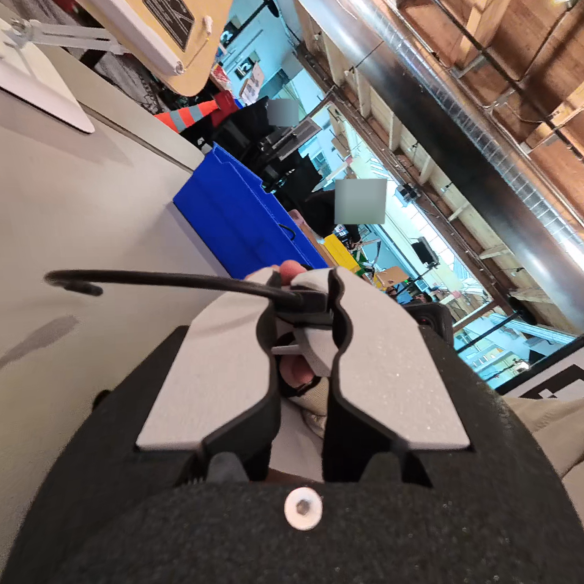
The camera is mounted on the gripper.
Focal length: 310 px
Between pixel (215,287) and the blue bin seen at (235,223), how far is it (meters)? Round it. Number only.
0.34
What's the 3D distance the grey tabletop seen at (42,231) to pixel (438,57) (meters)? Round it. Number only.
4.99
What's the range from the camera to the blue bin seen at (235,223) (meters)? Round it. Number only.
0.43
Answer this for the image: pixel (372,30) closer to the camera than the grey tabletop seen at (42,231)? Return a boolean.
False
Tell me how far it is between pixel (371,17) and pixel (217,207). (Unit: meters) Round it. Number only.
4.76
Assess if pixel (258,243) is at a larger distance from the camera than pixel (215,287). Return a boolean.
True
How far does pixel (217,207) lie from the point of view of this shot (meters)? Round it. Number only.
0.43
